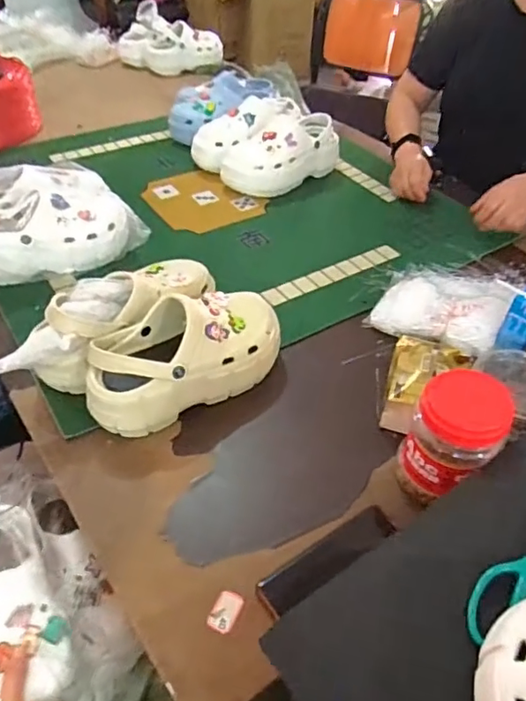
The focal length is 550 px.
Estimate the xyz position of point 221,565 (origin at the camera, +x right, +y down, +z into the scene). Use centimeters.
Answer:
(-4.2, 21.8, 56.2)

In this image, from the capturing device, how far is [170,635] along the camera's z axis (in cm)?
52.1

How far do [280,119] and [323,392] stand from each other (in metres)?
0.616

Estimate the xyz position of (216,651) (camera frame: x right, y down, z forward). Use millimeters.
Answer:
(-43, 276, 510)

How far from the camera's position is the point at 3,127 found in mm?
1254

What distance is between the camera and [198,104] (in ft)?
4.074

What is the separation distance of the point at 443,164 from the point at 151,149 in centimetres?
66.1

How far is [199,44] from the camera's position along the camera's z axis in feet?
5.372

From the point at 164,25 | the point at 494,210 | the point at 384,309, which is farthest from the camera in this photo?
the point at 164,25

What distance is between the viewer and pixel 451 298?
0.849m

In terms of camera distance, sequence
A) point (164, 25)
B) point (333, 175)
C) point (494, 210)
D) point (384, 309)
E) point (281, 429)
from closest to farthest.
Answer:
point (281, 429) < point (384, 309) < point (494, 210) < point (333, 175) < point (164, 25)

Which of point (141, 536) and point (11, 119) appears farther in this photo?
point (11, 119)

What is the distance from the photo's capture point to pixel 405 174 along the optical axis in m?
1.095

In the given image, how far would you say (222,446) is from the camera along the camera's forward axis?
67.7cm

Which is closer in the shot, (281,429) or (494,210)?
(281,429)

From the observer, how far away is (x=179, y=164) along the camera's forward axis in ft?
3.929

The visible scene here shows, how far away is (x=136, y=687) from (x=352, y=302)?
595 millimetres

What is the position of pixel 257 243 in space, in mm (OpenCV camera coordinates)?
(-11, -197, 1020)

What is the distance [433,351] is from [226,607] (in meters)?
0.398

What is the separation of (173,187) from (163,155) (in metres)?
0.157

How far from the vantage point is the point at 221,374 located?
2.255 ft

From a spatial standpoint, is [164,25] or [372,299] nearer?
[372,299]

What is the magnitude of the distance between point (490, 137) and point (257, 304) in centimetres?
75.3
